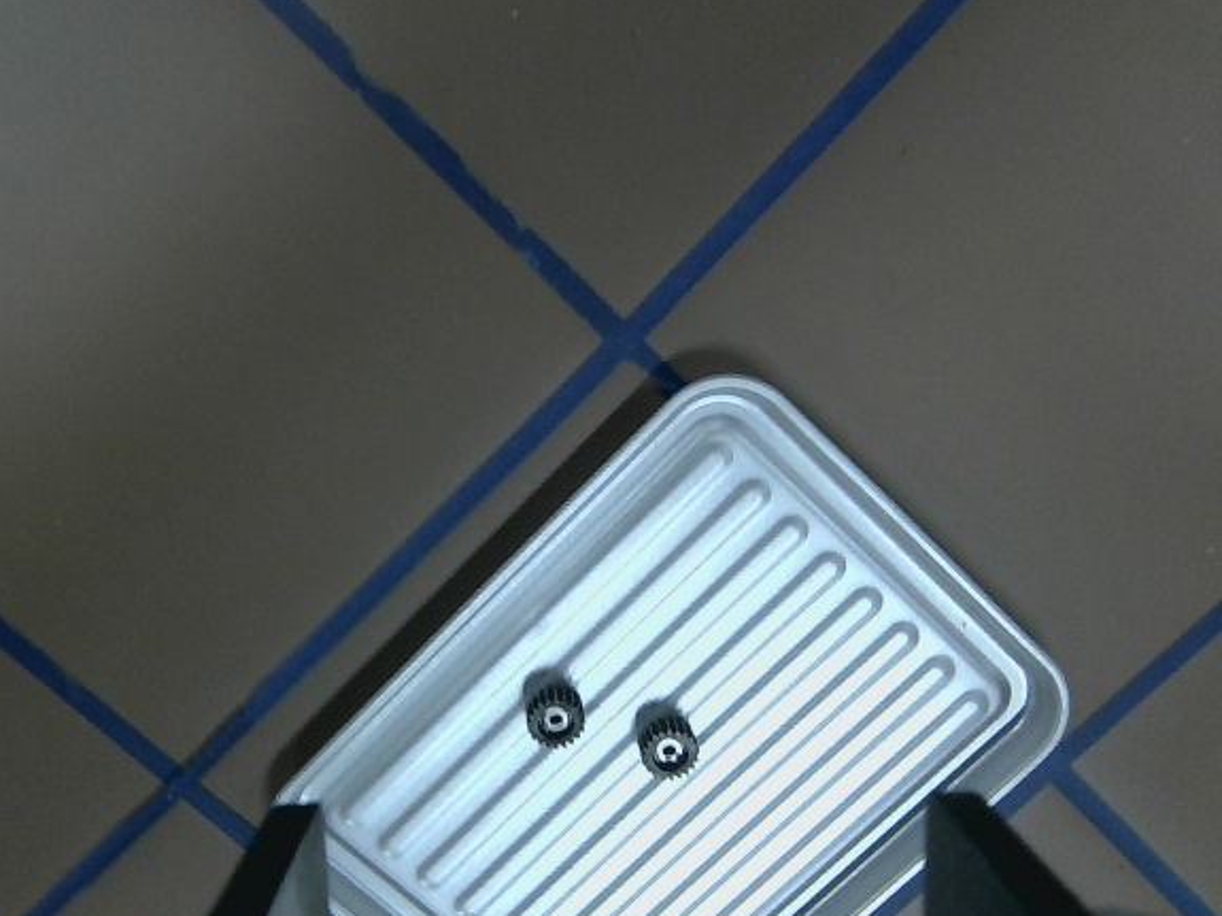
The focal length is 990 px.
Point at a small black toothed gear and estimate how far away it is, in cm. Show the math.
Location: (553, 708)
Endpoints: (542, 690), (569, 743)
Span in the image = √((569 − 542)² + (743 − 690)²) = 59 px
Real span ≈ 2.2 cm
Depth = focal length × real span ÷ span in the image = 990 × 2.2 ÷ 59 = 36.9 cm
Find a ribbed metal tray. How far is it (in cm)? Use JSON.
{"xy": [727, 577], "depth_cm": 36.3}
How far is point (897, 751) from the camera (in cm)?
37.7
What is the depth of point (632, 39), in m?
0.330
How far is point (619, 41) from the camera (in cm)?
33.0
